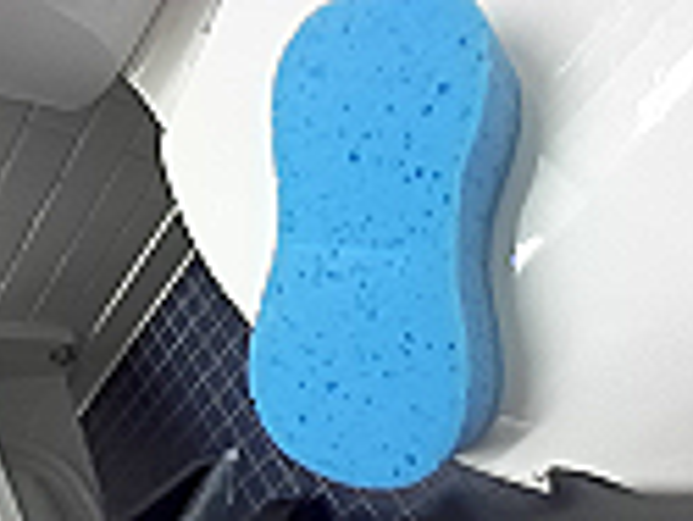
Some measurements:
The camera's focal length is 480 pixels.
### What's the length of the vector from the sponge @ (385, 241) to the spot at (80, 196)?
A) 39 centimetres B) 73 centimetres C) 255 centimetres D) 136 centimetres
B)

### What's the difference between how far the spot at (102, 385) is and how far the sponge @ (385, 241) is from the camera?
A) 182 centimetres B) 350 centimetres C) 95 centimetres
C)

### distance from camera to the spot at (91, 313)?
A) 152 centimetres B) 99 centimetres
B)

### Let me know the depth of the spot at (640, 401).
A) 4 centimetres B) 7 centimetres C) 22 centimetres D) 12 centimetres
C)

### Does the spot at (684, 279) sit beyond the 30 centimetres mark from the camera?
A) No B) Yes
A)

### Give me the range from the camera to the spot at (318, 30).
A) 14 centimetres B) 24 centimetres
B)

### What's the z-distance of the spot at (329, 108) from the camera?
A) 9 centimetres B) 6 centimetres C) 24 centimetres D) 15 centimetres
C)

